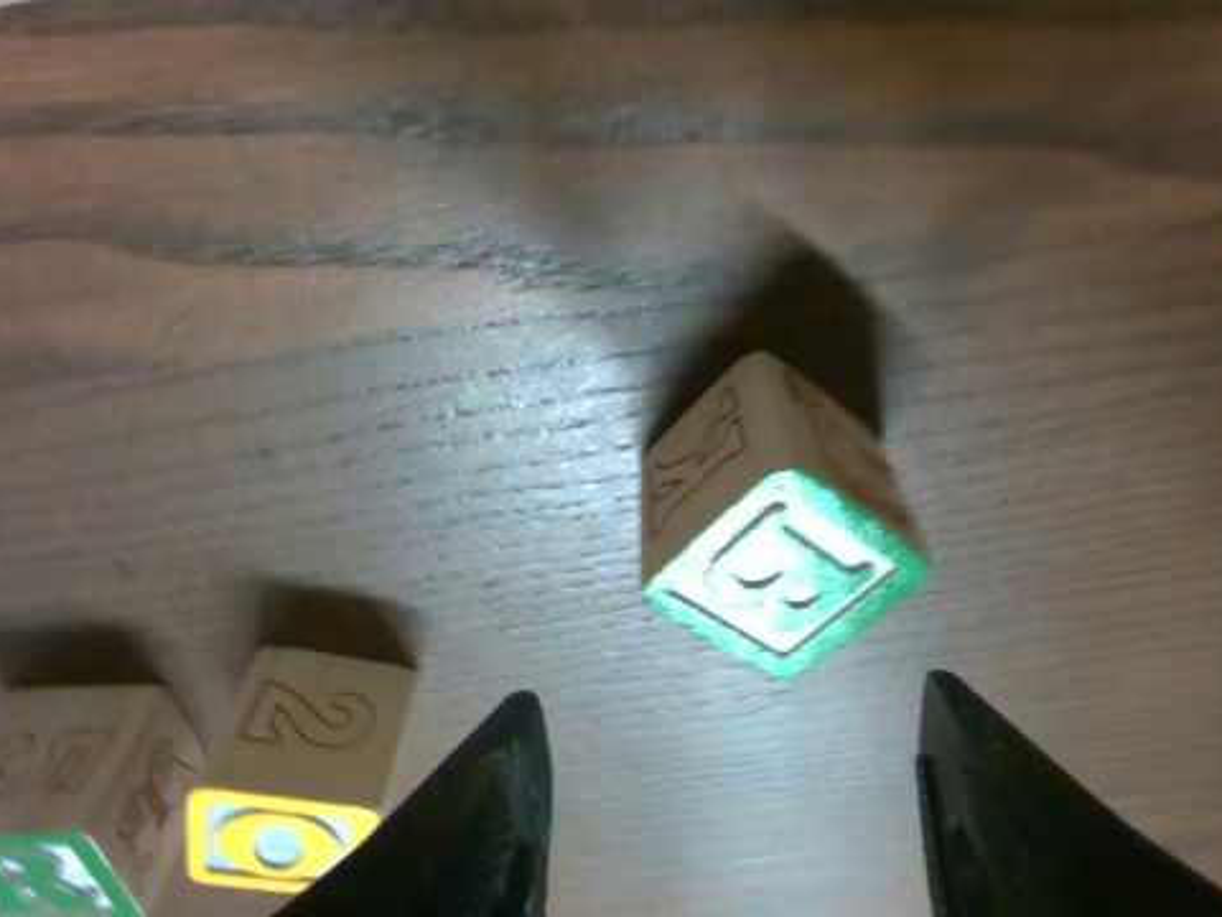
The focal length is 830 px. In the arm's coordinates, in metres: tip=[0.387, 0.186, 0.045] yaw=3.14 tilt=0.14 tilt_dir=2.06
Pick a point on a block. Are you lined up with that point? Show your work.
Block: pixel (782, 538)
Going straight down, the gripper lands at: (704, 624)
Error right in the image ≈ 0.010 m
Error up in the image ≈ 0.015 m
Image right, in the arm's axes = (cos(yaw), sin(yaw)) = (cos(3.14), sin(3.14)) = (-1.000, 0.002)
Image up, in the arm's axes = (-sin(yaw), cos(yaw)) = (-0.002, -1.000)
Move = error right * image right + error up * image up = 0.010 * (-1.000, 0.002) + 0.015 * (-0.002, -1.000) = (-0.010, -0.015) m
New position = tip + move = (0.387, 0.186) + (-0.010, -0.015) = (0.377, 0.171) m
Distance to move = sqrt((-0.010)^2 + (-0.015)^2) = 0.018 m
Lined up (within 0.02 m)? 0.018 < 0.02, so yes
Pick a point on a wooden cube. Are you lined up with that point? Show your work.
Wooden cube: pixel (52, 841)
Going straight down, the gripper lands at: (704, 624)
Error right in the image ≈ -0.108 m
Error up in the image ≈ -0.046 m
Image right, in the arm's axes = (cos(yaw), sin(yaw)) = (cos(3.14), sin(3.14)) = (-1.000, 0.002)
Image up, in the arm's axes = (-sin(yaw), cos(yaw)) = (-0.002, -1.000)
Move = error right * image right + error up * image up = -0.108 * (-1.000, 0.002) + (-0.046) * (-0.002, -1.000) = (0.108, 0.046) m
New position = tip + move = (0.387, 0.186) + (0.108, 0.046) = (0.495, 0.232) m
Distance to move = sqrt(0.108^2 + 0.046^2) = 0.117 m
Lined up (within 0.02 m)? 0.117 >= 0.02, so no
